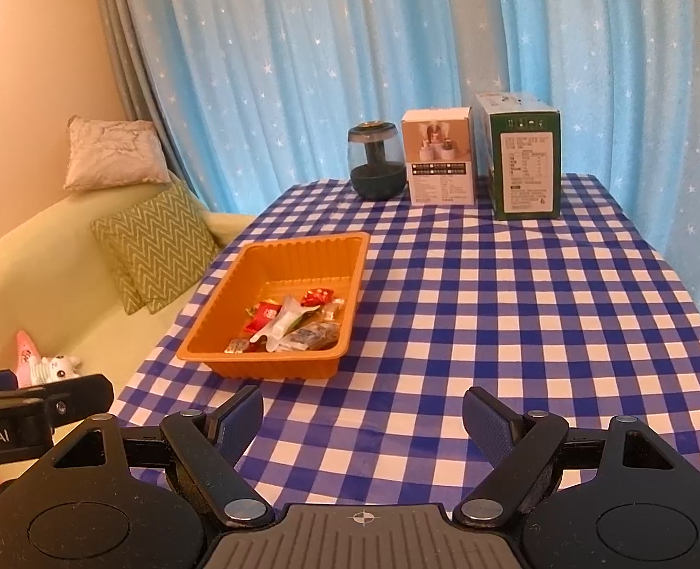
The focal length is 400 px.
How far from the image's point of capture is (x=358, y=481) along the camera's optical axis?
1.160ft

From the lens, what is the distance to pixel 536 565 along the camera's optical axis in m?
0.04

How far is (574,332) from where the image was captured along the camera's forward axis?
452mm

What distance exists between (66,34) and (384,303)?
183.5 centimetres

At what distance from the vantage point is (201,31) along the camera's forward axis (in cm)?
120.0

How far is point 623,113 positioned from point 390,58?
0.62 metres

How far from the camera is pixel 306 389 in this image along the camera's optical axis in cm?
46.9

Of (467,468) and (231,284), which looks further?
(231,284)

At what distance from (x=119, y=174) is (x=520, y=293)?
4.743 feet

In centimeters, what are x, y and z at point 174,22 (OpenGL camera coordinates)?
(-70.1, 103.9, -124.9)

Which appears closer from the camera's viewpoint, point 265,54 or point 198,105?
point 265,54

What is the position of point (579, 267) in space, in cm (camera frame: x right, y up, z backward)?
(35.2, 2.8, -55.1)

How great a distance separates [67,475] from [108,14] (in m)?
2.02

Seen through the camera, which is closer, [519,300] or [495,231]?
[519,300]

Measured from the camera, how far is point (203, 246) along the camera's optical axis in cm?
146.0

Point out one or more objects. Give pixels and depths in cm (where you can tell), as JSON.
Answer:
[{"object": "orange tray", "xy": [224, 312], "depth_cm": 55.9}, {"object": "green box", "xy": [524, 155], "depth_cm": 63.4}, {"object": "dark glass jar", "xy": [374, 160]}, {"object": "white box", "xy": [440, 158], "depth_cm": 76.3}]

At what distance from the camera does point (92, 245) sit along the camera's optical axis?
1272 millimetres

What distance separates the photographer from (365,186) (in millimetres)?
878
